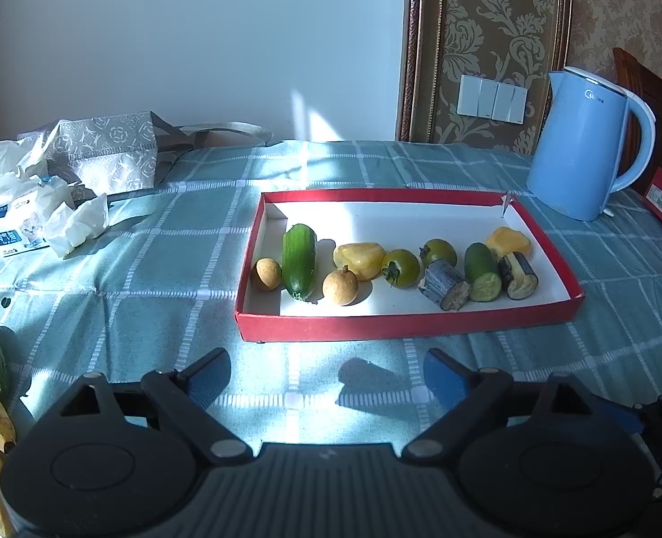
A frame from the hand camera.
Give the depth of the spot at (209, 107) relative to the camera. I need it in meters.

0.654 m.

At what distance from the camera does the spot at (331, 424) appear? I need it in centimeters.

20.7 cm.

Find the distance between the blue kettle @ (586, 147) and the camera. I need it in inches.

14.6 in.

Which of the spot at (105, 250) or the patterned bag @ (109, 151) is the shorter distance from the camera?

The spot at (105, 250).

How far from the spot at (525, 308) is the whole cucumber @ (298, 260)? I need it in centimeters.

19.7 cm.

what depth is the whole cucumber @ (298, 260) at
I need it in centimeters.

28.3 cm.

